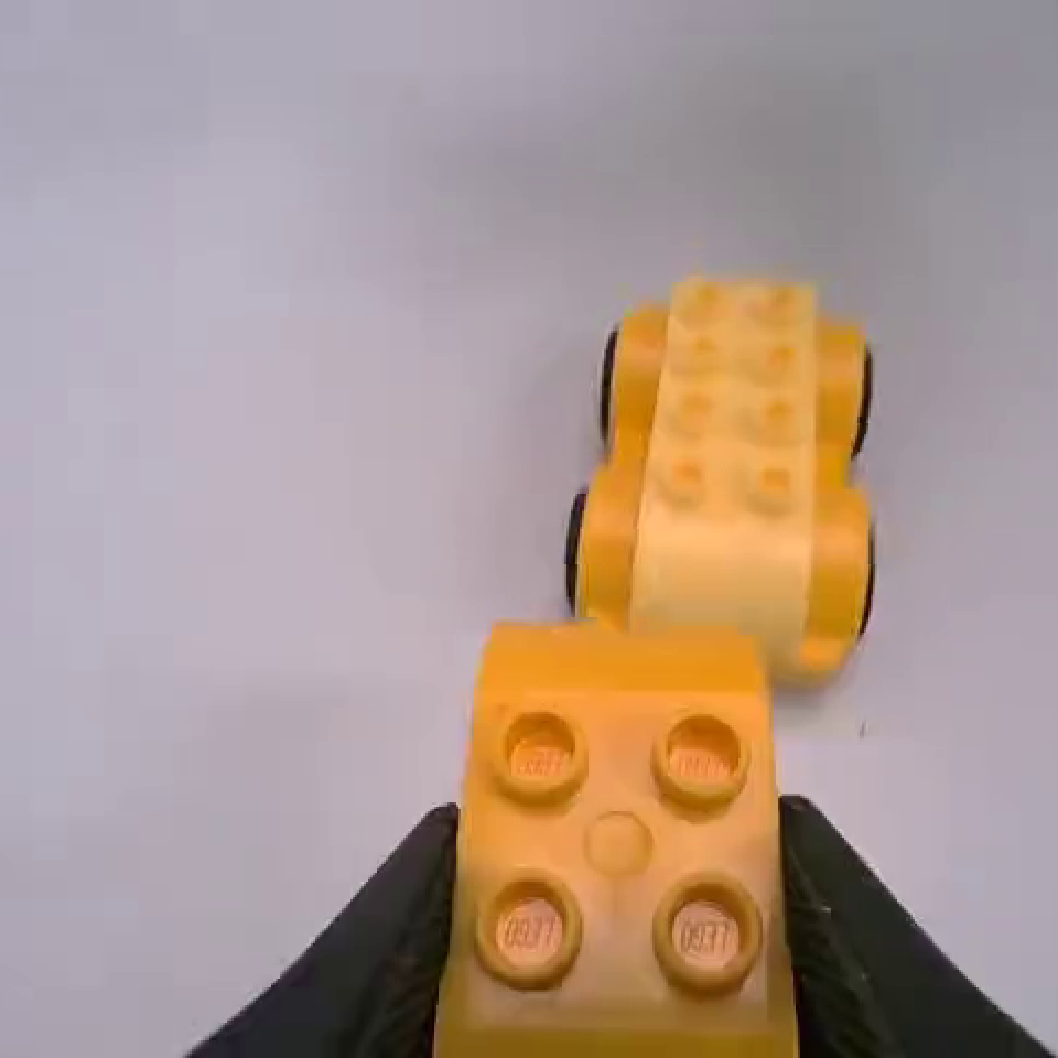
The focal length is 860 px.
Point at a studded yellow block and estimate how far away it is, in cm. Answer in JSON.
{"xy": [620, 887], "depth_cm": 7.9}
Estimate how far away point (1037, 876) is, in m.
0.158
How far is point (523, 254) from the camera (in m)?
0.254
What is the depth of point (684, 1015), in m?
0.074
